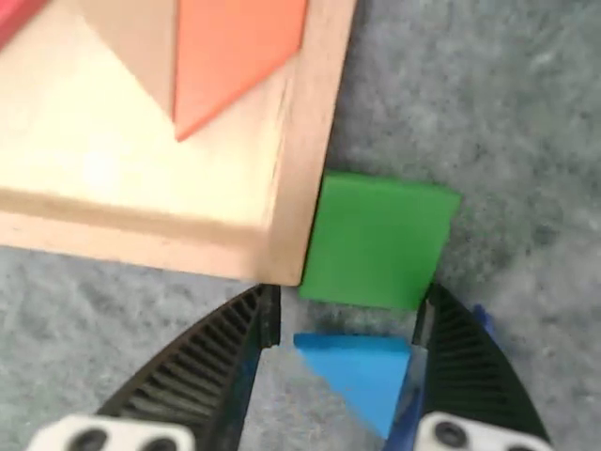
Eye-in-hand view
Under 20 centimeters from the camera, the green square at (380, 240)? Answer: yes
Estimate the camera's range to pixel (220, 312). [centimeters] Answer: Maybe 11.0 centimeters.
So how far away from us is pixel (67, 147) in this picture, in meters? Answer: About 0.115 meters from the camera.
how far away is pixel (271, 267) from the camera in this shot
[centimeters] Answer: Somewhere near 12.2 centimeters.
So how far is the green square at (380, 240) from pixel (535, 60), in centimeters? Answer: Just about 5.6 centimeters.
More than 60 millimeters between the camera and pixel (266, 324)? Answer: yes
